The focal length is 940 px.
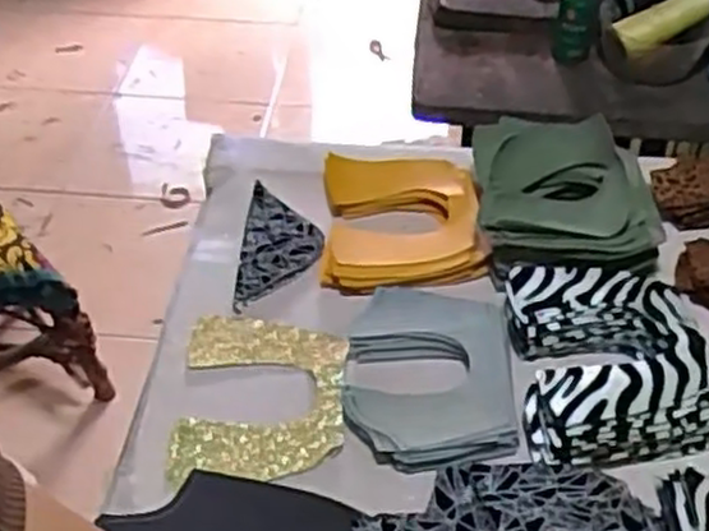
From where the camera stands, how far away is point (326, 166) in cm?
85.6

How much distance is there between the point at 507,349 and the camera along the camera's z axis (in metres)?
0.71

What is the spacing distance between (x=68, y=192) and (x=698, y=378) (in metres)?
1.62

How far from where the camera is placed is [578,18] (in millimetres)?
1010

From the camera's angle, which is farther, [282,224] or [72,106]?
[72,106]

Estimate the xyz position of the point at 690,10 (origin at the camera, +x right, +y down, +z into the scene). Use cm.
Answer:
(35.2, -26.7, 97.6)

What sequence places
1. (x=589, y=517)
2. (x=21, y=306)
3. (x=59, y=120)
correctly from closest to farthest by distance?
(x=589, y=517) < (x=21, y=306) < (x=59, y=120)

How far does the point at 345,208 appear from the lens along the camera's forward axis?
851 millimetres

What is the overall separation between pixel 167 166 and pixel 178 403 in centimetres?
144.8

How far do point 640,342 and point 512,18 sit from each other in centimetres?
51.1

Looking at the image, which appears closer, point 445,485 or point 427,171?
point 445,485

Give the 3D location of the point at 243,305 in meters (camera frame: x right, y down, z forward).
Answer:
(-0.090, 0.033, 0.761)

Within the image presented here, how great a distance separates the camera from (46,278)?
1.39 m

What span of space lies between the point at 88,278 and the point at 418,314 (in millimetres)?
1169

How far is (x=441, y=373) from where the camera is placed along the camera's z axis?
0.71 metres

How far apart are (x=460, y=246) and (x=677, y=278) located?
18.5 cm

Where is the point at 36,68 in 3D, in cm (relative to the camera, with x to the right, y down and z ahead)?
(-82.2, -51.0, 242.6)

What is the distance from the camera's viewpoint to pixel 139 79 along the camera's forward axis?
7.870 feet

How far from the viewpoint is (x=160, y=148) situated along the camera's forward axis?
208.8 centimetres

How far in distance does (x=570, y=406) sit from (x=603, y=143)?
26.4 cm

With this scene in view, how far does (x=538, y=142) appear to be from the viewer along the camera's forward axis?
0.82 m

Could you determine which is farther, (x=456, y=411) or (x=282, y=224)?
(x=282, y=224)

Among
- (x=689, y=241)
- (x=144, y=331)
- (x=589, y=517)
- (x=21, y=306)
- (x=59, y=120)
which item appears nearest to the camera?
(x=589, y=517)
